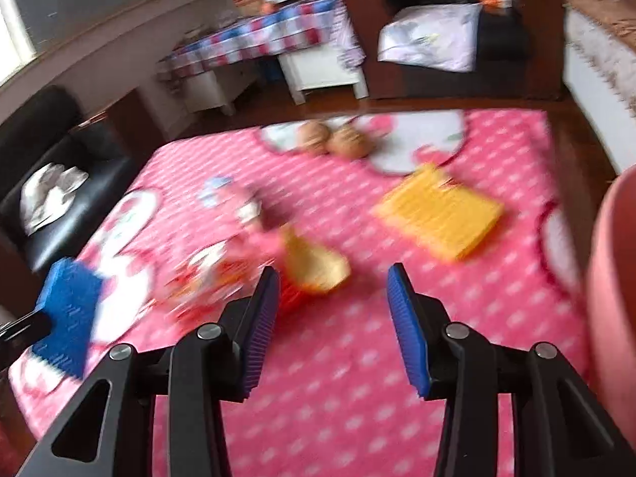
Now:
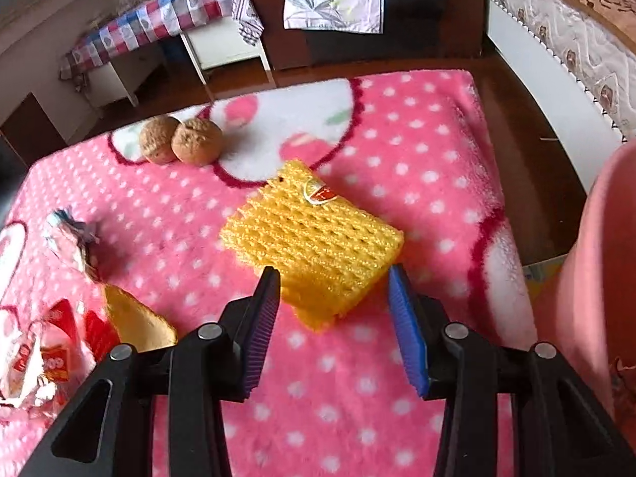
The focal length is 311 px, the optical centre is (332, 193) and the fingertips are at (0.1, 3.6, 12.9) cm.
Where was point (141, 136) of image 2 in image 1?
[299, 132]
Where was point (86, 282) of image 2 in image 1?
[246, 230]
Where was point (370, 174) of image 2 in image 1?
[476, 174]
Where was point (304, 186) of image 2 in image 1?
[436, 178]
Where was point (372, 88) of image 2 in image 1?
[477, 119]
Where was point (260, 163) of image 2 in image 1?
[399, 162]
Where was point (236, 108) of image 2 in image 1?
[380, 121]
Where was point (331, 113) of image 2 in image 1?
[450, 133]
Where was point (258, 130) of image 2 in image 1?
[396, 140]
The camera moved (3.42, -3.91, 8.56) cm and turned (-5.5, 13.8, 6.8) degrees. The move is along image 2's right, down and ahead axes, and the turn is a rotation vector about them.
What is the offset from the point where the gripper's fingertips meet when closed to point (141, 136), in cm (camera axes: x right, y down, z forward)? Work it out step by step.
In image 1: (299, 132)
Lens distortion: too large to triangulate
Estimated depth ~ 19.9 cm
Right of the camera ~ -14.4 cm
Down from the camera ~ -4.3 cm
From the fingertips = (right, down, depth) - fingertips = (-14.4, -4.3, 19.9) - (0.1, 3.6, 12.9) = (-14.5, -7.9, 7.0) cm
Between the fingers? no
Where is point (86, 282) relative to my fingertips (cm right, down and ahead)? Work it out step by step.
In image 1: (246, 230)
Lens distortion: too large to triangulate
Estimated depth ~ 15.8 cm
Right of the camera ~ -17.0 cm
Down from the camera ~ 6.2 cm
From the fingertips = (right, down, depth) - fingertips = (-17.0, 6.2, 15.8) - (0.1, 3.6, 12.9) = (-17.1, 2.6, 2.9) cm
Between the fingers? no
